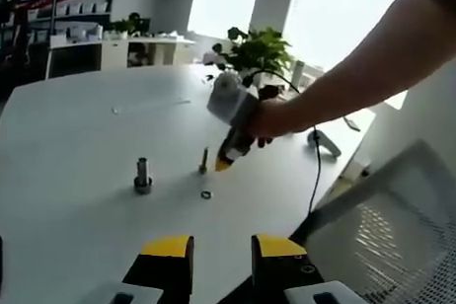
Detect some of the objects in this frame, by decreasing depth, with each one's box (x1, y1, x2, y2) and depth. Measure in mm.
1. computer monitor: [138, 18, 151, 35]; 3414 mm
2. white cabinet: [173, 43, 194, 65]; 3239 mm
3. green potted plant: [109, 19, 133, 39]; 2802 mm
4. white cabinet: [100, 40, 128, 70]; 2574 mm
5. green potted plant: [221, 27, 293, 80]; 974 mm
6. metal nut: [133, 177, 152, 194]; 348 mm

